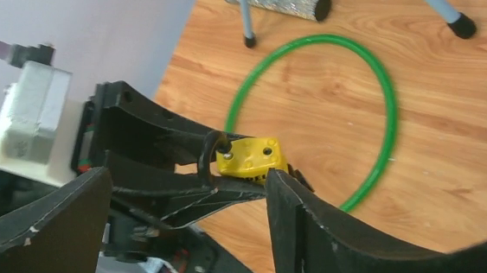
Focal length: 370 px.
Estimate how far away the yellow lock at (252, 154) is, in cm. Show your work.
True size: about 3.0 cm
Endpoints: (252, 137), (252, 180)
Size in pixels = 180 - 137 = 43 px
Distance = focal length * true size / size in pixels = 370 * 3.0 / 43 = 25.8 cm
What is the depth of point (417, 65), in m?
0.433
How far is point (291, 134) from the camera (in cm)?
53.3
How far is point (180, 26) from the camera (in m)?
0.861
